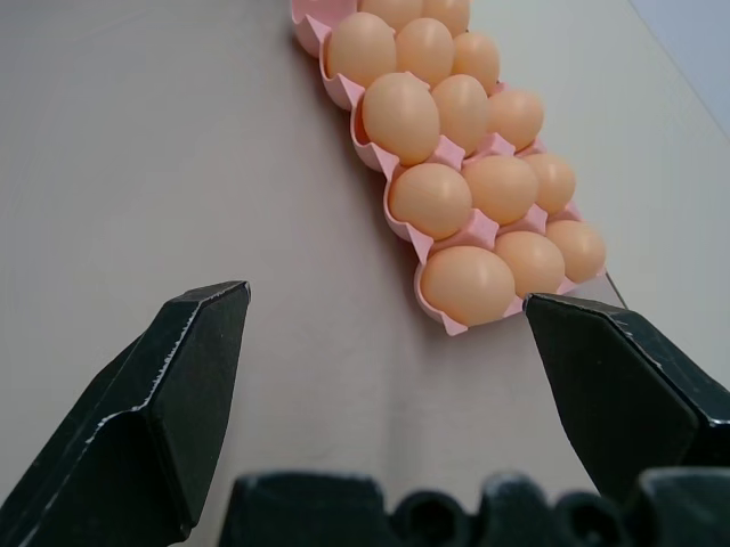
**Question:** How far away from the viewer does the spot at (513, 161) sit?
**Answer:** 24.7 centimetres

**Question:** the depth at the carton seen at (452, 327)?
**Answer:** 20.8 centimetres

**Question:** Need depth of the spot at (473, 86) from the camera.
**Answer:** 25.5 centimetres

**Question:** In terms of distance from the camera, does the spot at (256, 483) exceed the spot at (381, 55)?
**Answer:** no

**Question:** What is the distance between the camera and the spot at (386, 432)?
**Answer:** 18.9 centimetres

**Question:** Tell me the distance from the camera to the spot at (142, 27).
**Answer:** 22.8 centimetres

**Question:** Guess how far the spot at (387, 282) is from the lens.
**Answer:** 22.9 centimetres

